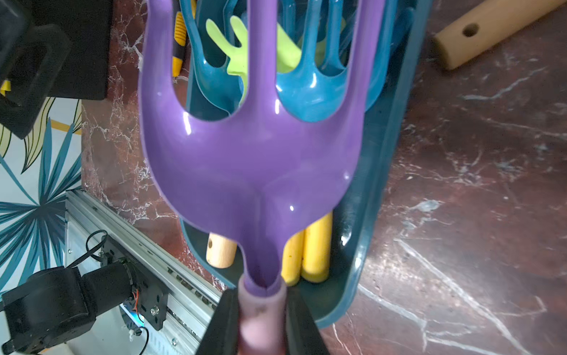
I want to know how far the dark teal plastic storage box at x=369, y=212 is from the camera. around 5.6 in
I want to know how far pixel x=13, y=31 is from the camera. around 3.2 in
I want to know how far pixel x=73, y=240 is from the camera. around 21.1 in
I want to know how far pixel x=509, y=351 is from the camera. around 7.0 in
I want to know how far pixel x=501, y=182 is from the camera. around 6.6 in
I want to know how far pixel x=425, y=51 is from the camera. around 6.9 in
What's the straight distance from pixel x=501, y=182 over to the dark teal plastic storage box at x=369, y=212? around 3.7 in
